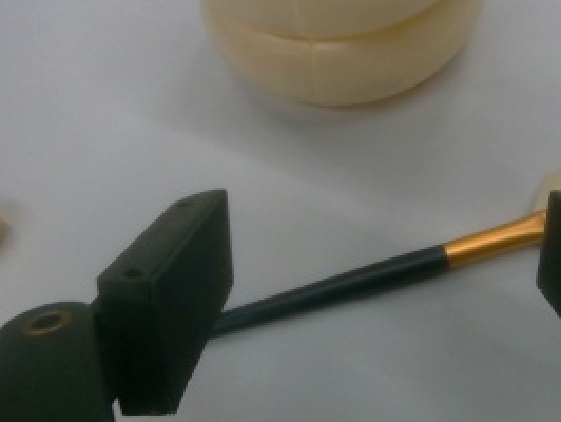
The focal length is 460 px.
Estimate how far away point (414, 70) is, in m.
0.152
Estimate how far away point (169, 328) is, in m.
0.068
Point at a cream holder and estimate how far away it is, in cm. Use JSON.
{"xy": [342, 11], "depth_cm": 12.3}
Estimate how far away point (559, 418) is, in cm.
11.7
